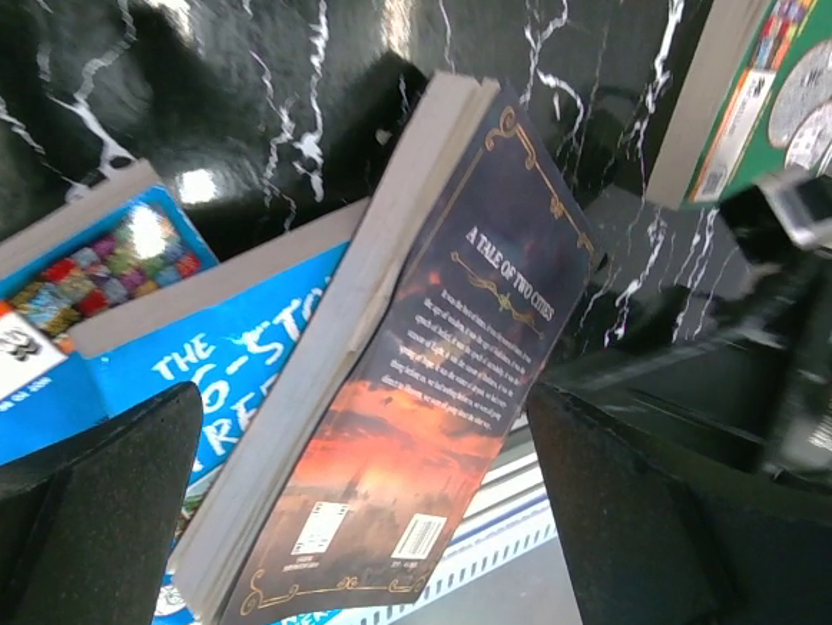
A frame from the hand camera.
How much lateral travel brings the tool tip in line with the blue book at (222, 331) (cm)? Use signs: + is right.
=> -4.7
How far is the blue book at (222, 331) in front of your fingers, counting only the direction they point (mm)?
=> 30
